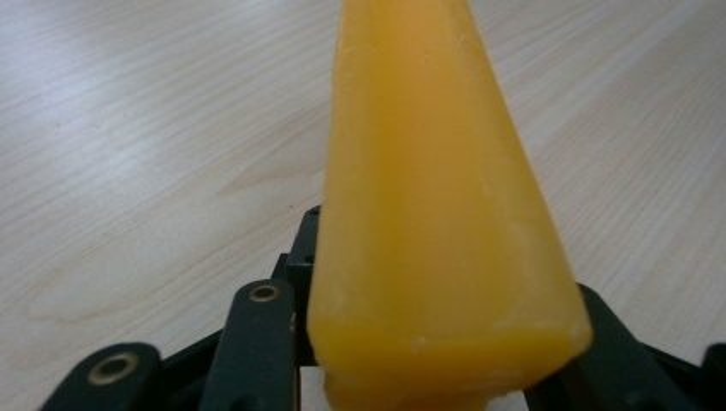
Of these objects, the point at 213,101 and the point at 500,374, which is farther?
the point at 213,101

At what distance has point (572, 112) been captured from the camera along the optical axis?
0.17 metres

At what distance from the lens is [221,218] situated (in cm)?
14.3

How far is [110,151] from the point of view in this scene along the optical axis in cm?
16.4

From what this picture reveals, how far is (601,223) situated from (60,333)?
0.19 metres

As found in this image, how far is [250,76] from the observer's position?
0.19 m

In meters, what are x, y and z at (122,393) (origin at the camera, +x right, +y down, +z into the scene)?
(-0.037, 0.029, 0.057)

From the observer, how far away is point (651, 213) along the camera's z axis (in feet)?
0.47

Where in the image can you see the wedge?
(437, 197)

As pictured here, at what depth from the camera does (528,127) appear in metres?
0.17

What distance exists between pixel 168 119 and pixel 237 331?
14.2 cm

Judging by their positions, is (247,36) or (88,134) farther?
(247,36)

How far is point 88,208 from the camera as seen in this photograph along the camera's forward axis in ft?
0.48

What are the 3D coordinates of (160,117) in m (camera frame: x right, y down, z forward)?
(-0.097, -0.042, 0.176)

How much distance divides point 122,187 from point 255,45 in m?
0.11

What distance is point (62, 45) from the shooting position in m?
0.21

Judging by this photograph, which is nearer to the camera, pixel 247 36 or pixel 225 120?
pixel 225 120
